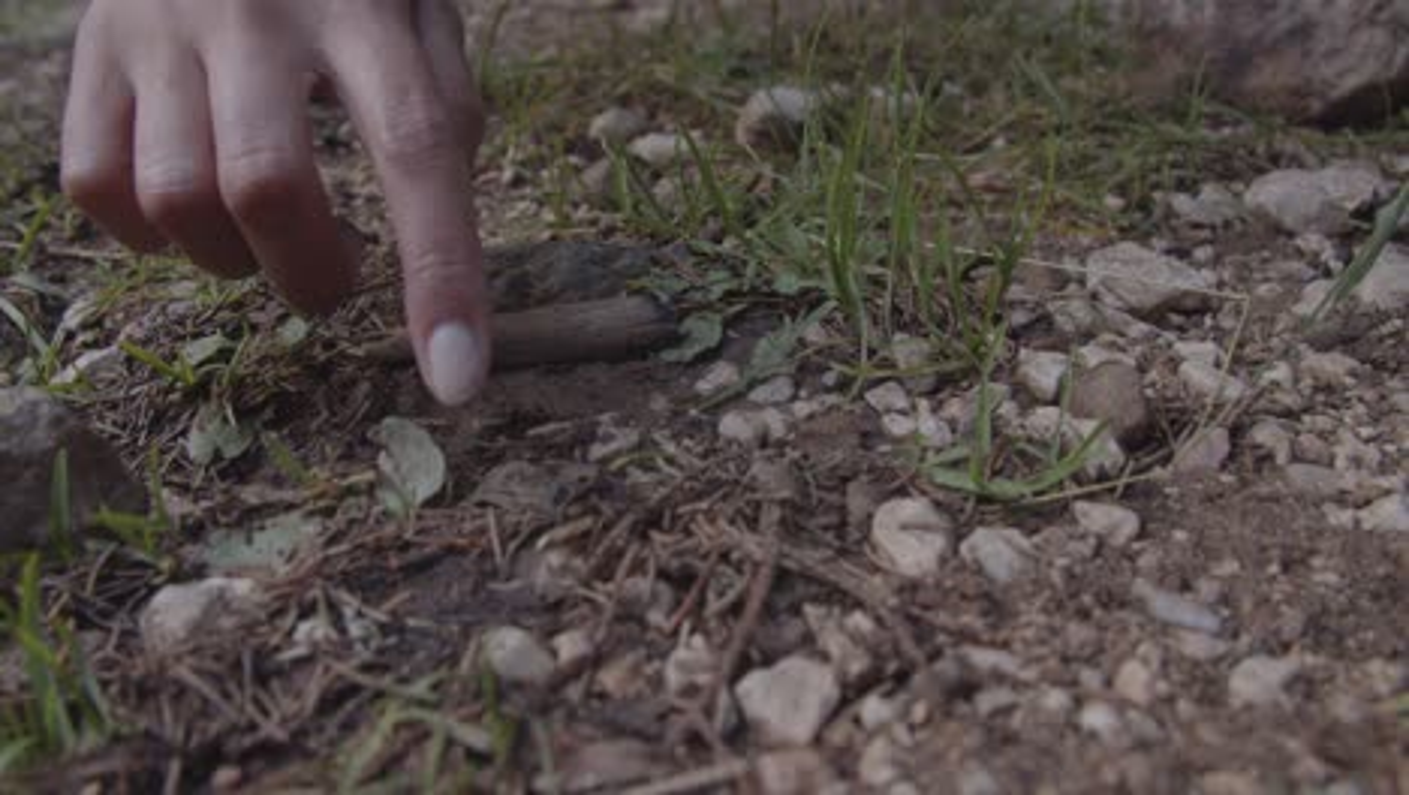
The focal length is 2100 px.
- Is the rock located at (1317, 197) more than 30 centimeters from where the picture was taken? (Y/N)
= Y
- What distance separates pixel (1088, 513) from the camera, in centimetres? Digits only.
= 50.5
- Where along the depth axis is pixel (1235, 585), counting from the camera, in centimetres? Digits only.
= 48.6
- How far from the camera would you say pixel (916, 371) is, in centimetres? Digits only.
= 54.8
